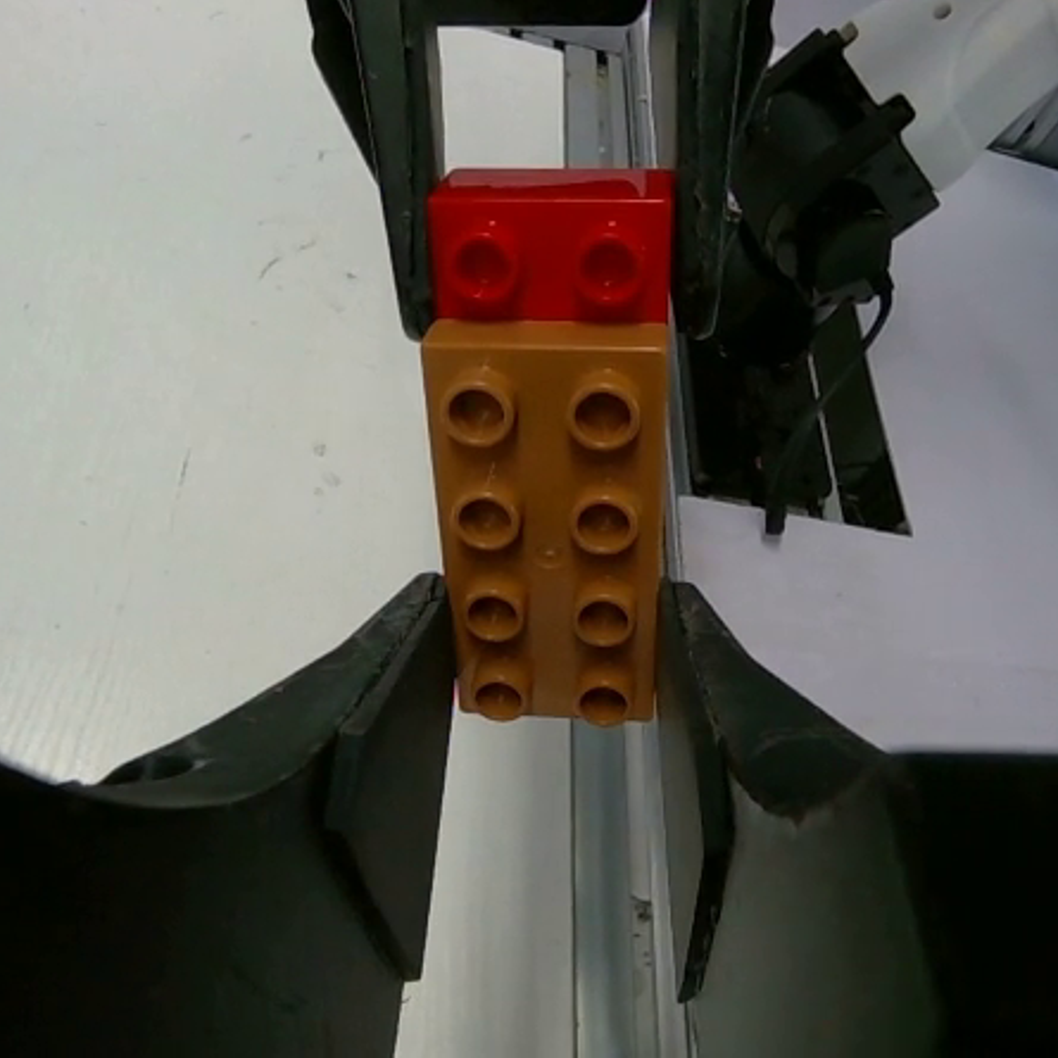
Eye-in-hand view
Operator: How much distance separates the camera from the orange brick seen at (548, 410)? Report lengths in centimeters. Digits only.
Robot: 13
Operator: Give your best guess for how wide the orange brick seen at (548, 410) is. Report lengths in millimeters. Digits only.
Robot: 32
